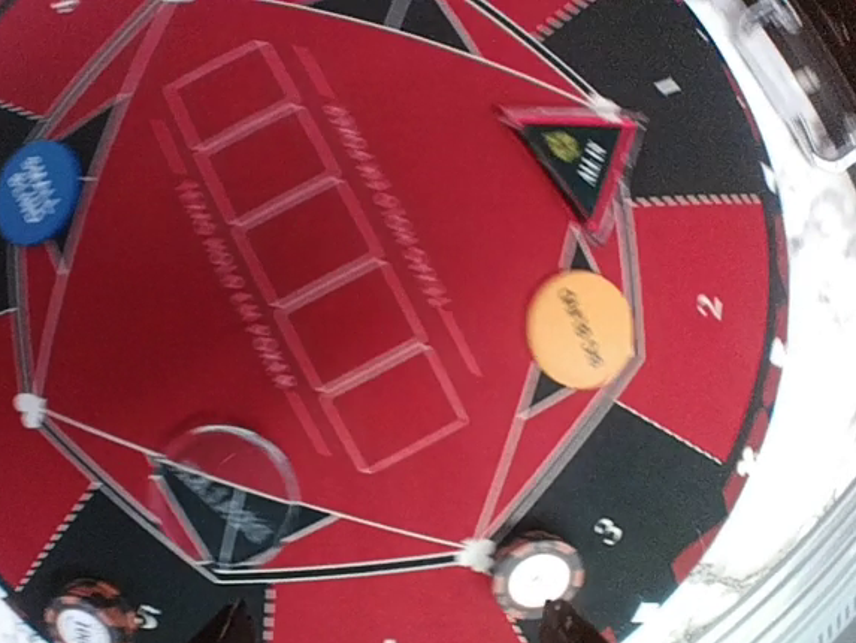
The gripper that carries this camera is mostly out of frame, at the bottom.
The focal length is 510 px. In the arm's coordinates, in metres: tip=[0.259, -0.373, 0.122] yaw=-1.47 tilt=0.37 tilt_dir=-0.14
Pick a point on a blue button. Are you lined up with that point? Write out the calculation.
Blue button: at (38, 186)
Where the gripper would land: (371, 481)
Error right in the picture ≈ -0.146 m
Error up in the picture ≈ 0.130 m
Picture right, in the arm's axes = (cos(yaw), sin(yaw)) = (cos(-1.47), sin(-1.47)) = (0.101, -0.995)
Picture up, in the arm's axes = (-sin(yaw), cos(yaw)) = (0.995, 0.101)
Move = error right * picture right + error up * picture up = -0.146 * (0.101, -0.995) + 0.130 * (0.995, 0.101) = (0.115, 0.158) m
Target = tip + move = (0.259, -0.373) + (0.115, 0.158) = (0.374, -0.215) m
Length of the move = sqrt(0.115^2 + 0.158^2) = 0.195 m
Lined up (within 0.02 m)? 0.195 >= 0.02, so no
